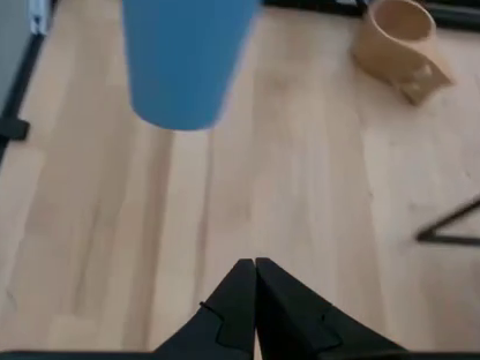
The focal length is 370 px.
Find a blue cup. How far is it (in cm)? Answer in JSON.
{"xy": [172, 65], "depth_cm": 19.1}
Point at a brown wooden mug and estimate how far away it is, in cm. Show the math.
Location: (397, 57)
Edge pixels: (363, 19), (453, 78)
Span in pixels = √((453 − 363)² + (78 − 19)²) = 108 px
Actual span ≈ 13.3 cm
Distance = focal length × actual span ÷ span in pixels = 370 × 13.3 ÷ 108 = 45.6 cm
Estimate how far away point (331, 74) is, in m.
0.51
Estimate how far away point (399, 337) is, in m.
0.37
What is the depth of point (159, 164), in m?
0.43
